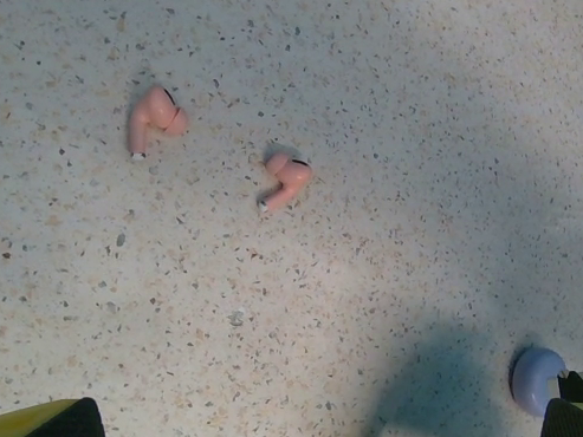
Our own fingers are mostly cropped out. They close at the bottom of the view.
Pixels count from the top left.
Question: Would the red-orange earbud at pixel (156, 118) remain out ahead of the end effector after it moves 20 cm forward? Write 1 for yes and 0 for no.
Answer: 0

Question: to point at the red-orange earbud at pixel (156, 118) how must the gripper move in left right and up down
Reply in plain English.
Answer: Translate 7.1 cm to the left and 3.7 cm up.

